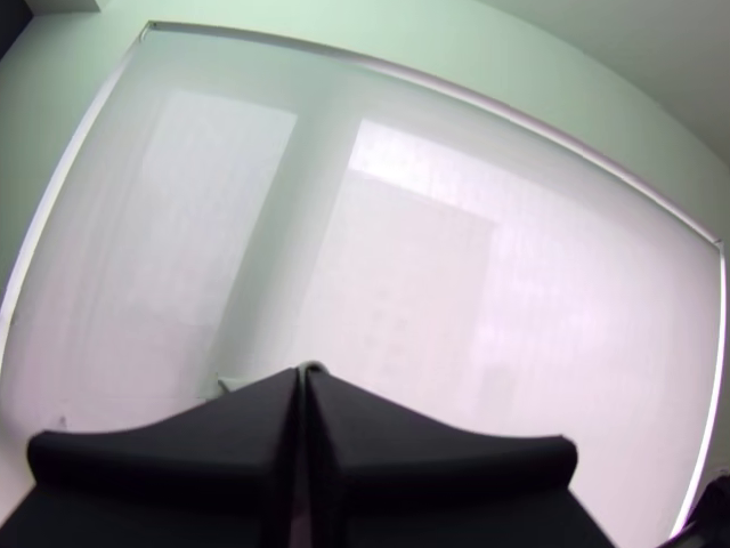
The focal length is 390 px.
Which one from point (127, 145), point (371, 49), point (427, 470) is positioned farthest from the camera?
point (371, 49)

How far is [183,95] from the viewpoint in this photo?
759 mm

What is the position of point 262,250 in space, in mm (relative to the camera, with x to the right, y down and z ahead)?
(-187, -44, 709)

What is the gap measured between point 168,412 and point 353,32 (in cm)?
95.2

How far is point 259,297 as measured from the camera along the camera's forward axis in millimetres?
690

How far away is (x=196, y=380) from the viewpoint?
0.64 m

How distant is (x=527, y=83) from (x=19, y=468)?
153.6cm

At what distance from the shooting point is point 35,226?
2.097ft

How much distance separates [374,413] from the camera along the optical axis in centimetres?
6.7

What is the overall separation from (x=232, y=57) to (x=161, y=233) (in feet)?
1.52

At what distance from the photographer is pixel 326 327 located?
69.8cm

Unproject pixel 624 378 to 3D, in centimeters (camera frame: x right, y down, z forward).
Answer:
(63.2, 24.0, 77.0)

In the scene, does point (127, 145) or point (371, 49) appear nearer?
point (127, 145)

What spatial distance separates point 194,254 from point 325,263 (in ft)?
0.81

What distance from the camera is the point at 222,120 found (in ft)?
2.48

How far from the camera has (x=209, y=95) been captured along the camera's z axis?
0.77 meters

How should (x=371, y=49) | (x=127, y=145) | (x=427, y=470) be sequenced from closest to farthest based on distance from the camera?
1. (x=427, y=470)
2. (x=127, y=145)
3. (x=371, y=49)

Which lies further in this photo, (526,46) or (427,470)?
(526,46)

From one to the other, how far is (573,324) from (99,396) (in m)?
0.98

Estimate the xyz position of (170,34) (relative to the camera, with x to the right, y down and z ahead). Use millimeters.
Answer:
(-480, -635, 799)

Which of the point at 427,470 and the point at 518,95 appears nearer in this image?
the point at 427,470

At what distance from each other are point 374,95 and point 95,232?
26.59 inches

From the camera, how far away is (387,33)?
869 millimetres
